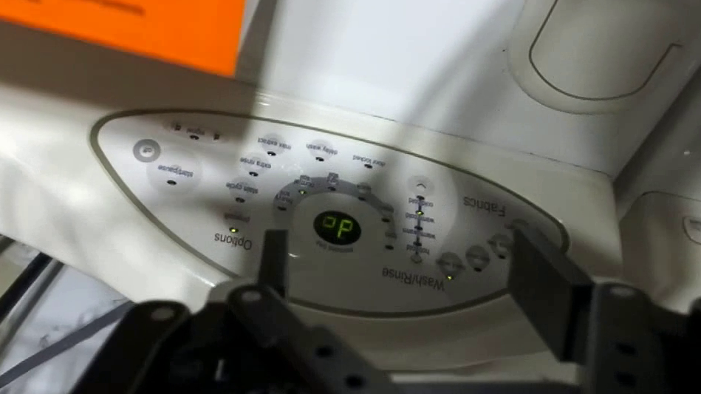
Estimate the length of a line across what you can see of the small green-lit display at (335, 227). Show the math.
True span ≈ 3.4 cm
Edges: (313, 222), (360, 234)
Span in the image = √((360 - 313)² + (234 - 222)²) = 49 px
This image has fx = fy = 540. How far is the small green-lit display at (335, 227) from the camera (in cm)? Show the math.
Depth = focal length × true span / span in the image = 540 × 3.4 / 49 = 37.5 cm
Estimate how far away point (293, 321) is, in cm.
10.9
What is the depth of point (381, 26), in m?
0.396
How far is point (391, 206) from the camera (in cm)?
39.7
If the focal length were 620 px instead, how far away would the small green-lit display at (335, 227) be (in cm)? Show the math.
Depth = focal length × true span / span in the image = 620 × 3.4 / 49 = 43.0 cm
